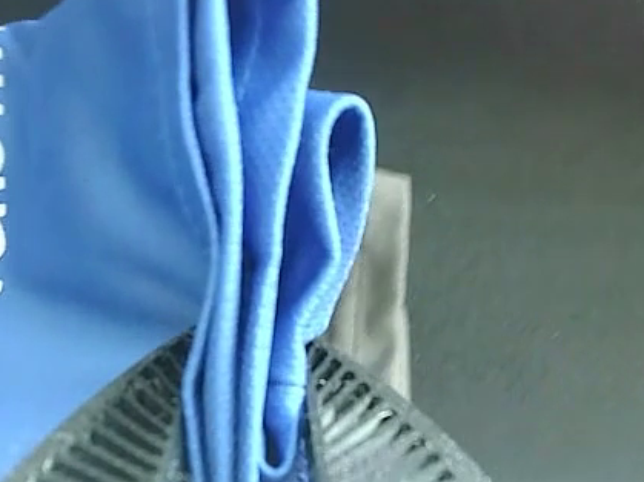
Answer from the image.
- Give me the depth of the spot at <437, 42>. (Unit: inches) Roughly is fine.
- 13 in.
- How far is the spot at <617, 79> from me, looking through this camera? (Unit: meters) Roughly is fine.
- 0.39 m.
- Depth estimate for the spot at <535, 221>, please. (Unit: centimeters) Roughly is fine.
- 33 cm.
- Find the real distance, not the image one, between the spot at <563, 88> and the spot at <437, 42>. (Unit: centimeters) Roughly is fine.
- 8 cm.
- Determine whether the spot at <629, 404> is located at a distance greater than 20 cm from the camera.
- Yes.
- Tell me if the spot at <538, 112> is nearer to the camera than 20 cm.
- No.
